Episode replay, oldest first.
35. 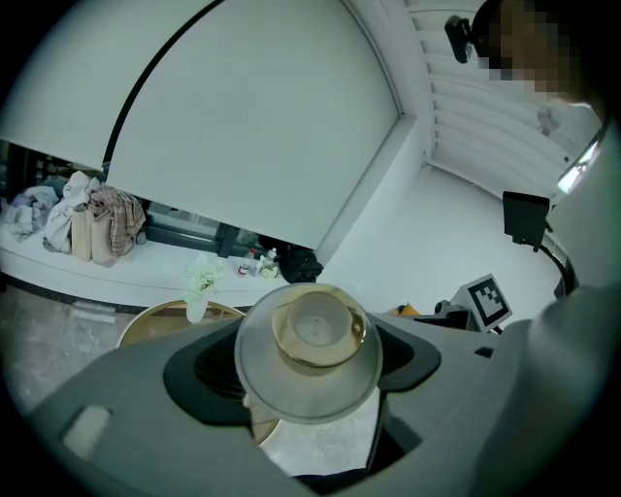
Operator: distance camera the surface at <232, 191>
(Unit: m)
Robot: 0.794 meters.
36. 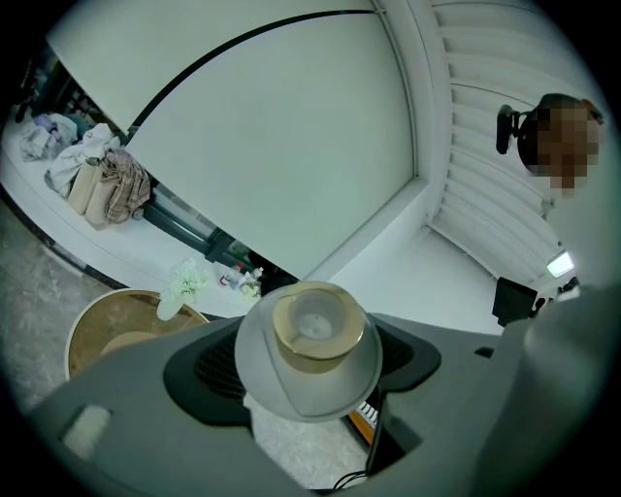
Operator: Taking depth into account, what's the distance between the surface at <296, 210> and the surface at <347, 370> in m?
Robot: 1.052 meters.
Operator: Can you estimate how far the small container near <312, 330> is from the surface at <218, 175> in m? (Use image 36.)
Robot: 0.886 meters.
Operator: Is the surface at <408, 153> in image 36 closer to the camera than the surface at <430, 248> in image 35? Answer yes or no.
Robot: Yes.
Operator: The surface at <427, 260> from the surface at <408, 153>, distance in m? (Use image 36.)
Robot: 1.655 meters.
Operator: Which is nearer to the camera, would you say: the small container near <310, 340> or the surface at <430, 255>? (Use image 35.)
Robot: The small container near <310, 340>.
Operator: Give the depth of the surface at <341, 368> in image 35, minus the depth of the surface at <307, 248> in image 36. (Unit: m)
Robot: -1.285 meters.
